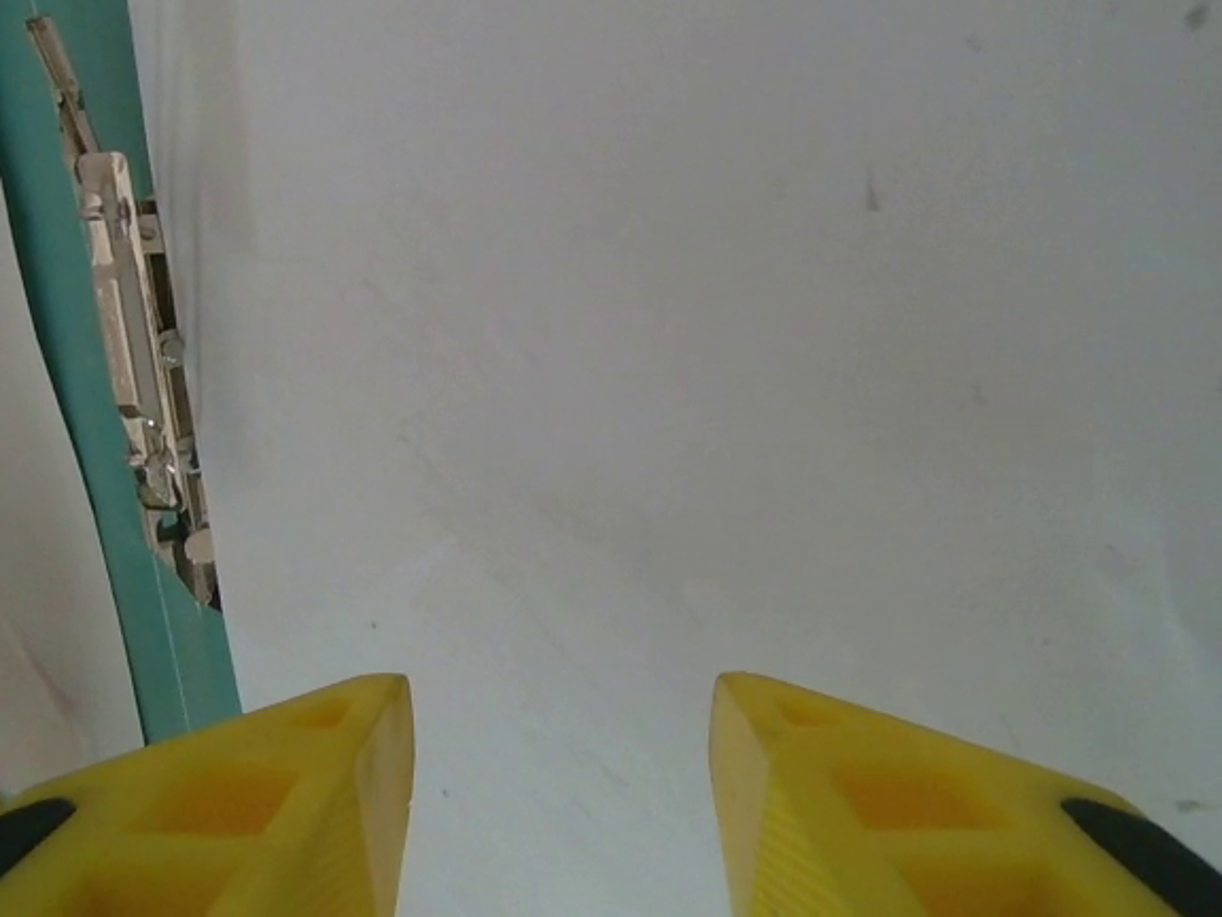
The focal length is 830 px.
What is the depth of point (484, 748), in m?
0.171
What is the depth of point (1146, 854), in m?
0.057
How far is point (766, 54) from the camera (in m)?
0.113
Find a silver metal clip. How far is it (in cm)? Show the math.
Position in the image: (134, 291)
Edge pixels: (101, 317), (173, 300)
Size in the image = sqrt((173 - 101)^2 + (317 - 300)^2) = 74 px
True size ≈ 1.5 cm
Distance = focal length * true size / size in the image = 830 * 1.5 / 74 = 16.8 cm
